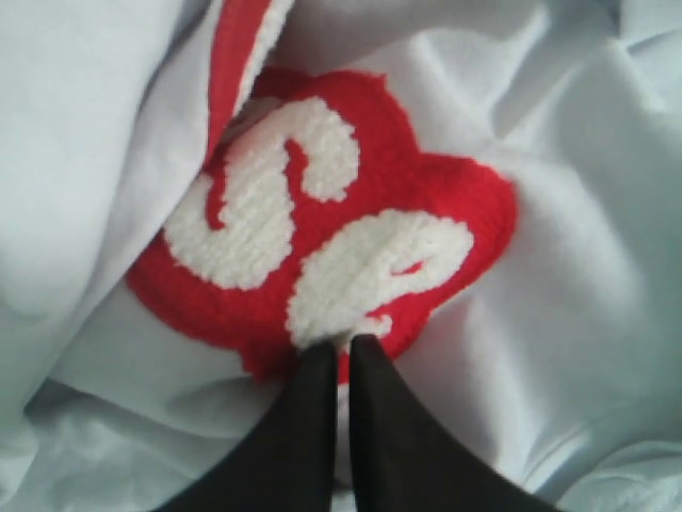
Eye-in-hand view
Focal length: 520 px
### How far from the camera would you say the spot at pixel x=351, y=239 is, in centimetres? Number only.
11.0

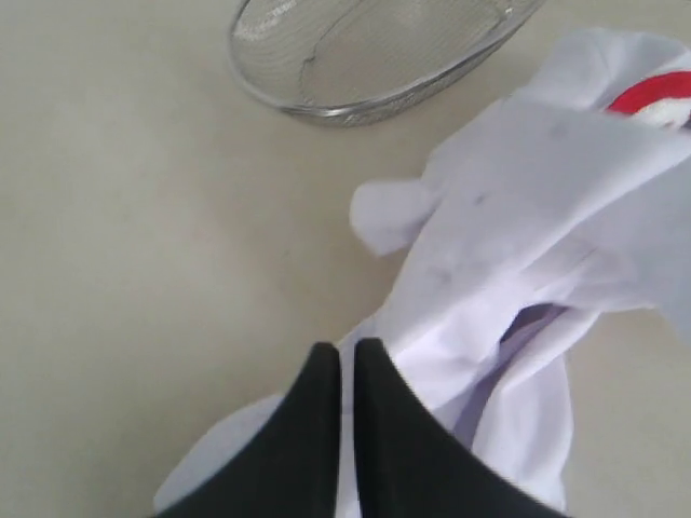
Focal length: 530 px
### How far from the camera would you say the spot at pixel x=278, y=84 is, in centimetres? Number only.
45.7

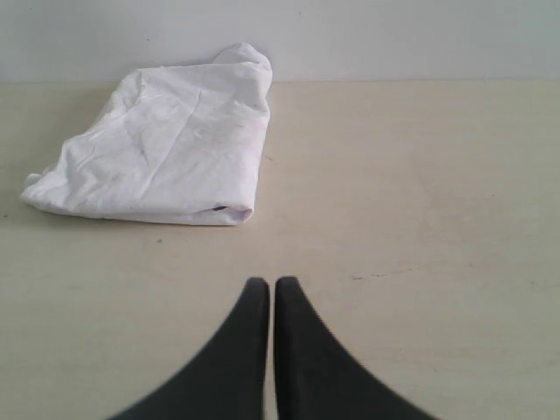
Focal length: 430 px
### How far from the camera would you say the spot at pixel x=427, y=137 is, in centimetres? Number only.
51.1

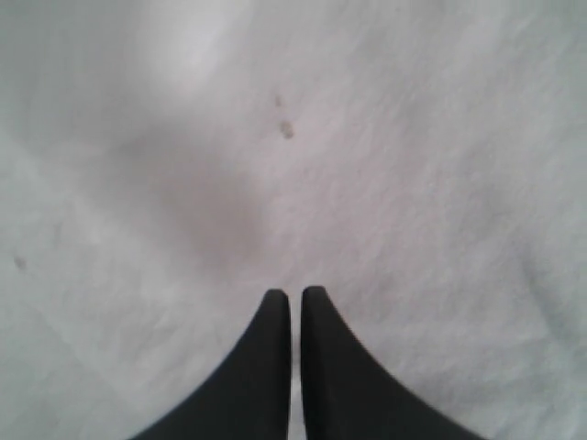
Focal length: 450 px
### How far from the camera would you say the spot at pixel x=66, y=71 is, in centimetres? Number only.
13.7

